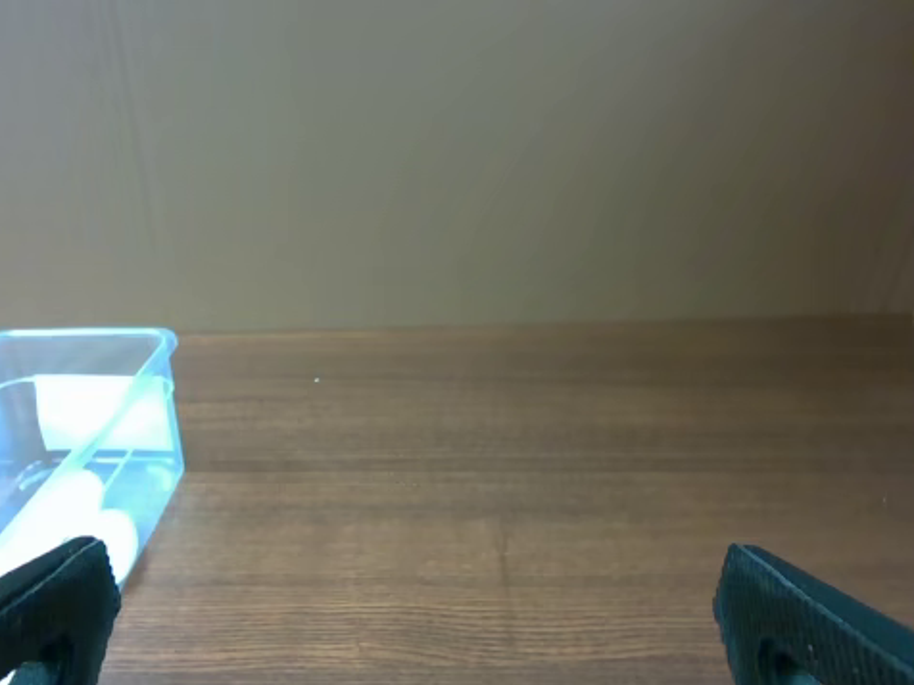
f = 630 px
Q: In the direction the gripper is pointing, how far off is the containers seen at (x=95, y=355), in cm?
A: 28.7 centimetres
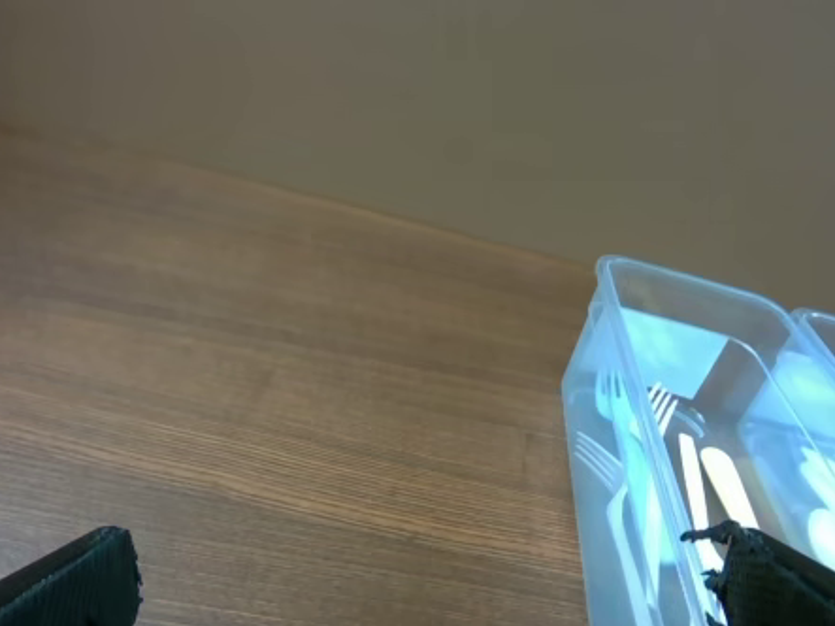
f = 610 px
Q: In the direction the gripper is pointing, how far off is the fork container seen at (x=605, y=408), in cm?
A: 20.7 centimetres
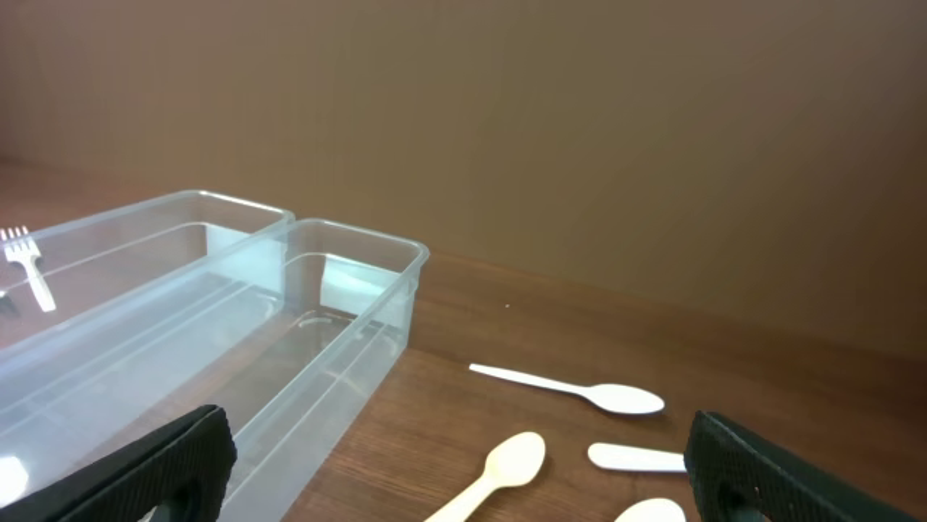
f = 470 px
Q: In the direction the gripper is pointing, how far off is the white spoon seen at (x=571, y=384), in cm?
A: 26.9 centimetres
